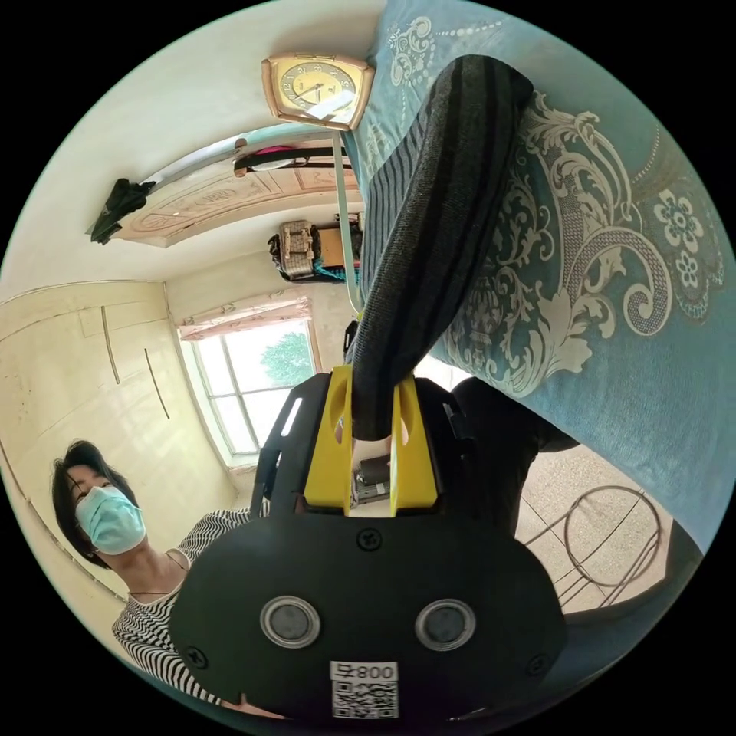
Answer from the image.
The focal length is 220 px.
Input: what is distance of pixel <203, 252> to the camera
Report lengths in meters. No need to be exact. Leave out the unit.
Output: 1.92
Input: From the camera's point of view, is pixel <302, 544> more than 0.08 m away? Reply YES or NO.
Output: NO
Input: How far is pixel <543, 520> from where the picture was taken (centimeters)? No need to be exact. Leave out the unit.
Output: 70
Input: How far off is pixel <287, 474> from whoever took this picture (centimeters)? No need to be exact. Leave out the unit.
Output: 6
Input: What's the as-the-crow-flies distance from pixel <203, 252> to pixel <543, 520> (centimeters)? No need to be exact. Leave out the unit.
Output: 383
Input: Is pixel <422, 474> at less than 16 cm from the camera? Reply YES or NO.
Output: YES
